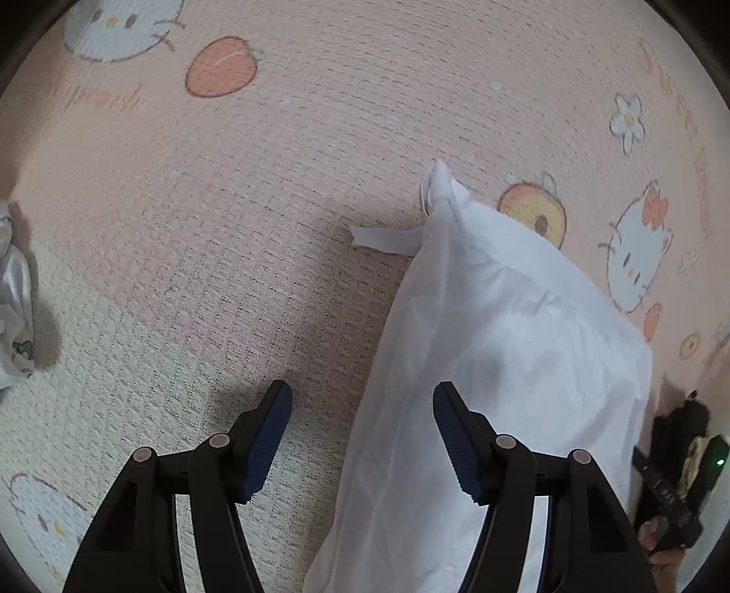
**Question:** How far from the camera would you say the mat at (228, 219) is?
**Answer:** Approximately 5.1 inches

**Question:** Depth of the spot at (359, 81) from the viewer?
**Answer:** Approximately 5.7 inches

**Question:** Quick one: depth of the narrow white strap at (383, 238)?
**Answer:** Approximately 5.5 inches

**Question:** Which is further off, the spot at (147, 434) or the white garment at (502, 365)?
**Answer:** The white garment at (502, 365)

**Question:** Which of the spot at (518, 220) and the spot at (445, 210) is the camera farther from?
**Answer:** The spot at (518, 220)

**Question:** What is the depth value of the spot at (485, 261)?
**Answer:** Approximately 5.3 inches

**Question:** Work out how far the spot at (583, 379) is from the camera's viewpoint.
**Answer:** Approximately 5.3 inches

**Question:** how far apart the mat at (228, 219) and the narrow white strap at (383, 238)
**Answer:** Approximately 3.2 inches

